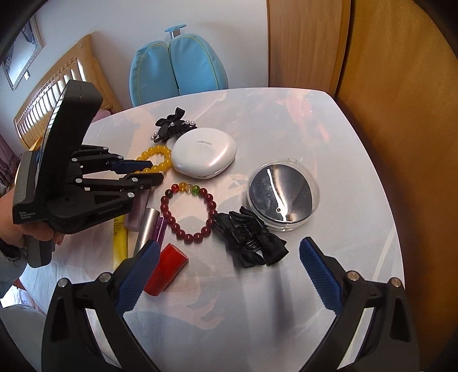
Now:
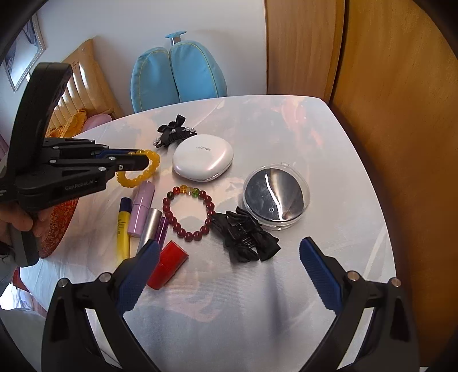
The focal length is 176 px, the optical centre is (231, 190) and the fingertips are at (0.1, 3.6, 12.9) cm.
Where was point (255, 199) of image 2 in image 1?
[261, 198]
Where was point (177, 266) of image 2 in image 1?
[176, 271]
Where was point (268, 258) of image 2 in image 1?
[274, 262]
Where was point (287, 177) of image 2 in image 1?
[294, 174]
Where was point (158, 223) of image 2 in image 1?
[155, 223]
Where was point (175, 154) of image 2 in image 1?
[174, 148]
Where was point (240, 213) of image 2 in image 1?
[245, 214]
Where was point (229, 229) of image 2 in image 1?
[233, 231]
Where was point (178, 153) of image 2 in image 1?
[177, 148]
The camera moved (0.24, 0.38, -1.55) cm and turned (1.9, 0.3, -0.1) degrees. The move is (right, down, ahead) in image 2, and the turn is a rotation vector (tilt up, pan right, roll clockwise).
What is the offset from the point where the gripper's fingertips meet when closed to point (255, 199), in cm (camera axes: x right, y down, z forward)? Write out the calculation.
Match in image 1: (261, 198)
Lens distortion: small
Without the rotation = (261, 198) rotated by (-1.9, -0.3, 0.1) degrees = (260, 204)
Disparity in x = 260 − 255 = 5 px, too small to triangulate
Depth ≈ 18.0 cm
Right of the camera = (x − centre x) × depth ÷ focal length = (255 − 231) × 18.0 ÷ 176 = 2.5 cm
Down from the camera = (y − centre y) × depth ÷ focal length = (199 − 190) × 18.0 ÷ 176 = 0.9 cm
From the fingertips = (right, down, depth) − fingertips = (2.5, 0.9, 18.0) − (0.1, 3.6, 12.9) = (2.4, -2.7, 5.1) cm
Between the fingers? no
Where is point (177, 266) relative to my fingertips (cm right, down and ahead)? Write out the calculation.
Match in image 1: (176, 271)
Lens distortion: noticeable, but triangulation still works here
Without the rotation = (176, 271) rotated by (-1.9, -0.3, 0.1) degrees = (174, 278)
Disparity in y = 278 − 266 = 12 px
Pixels from centre = 278 − 190 = 88 px
Depth = (focal length × move down − pixels from centre × move ahead) ÷ disparity = (176 × 0.38 − 88 × (-1.55)) ÷ 12 = (66.88 − (-136.4)) ÷ 12 = 203.28 ÷ 12 = 16.9 cm
Right of the camera ≈ -5.7 cm
Down from the camera ≈ 8.1 cm
From the fingertips = (right, down, depth) − fingertips = (-5.7, 8.1, 16.9) − (0.1, 3.6, 12.9) = (-5.8, 4.5, 4.0) cm
Between the fingers? no
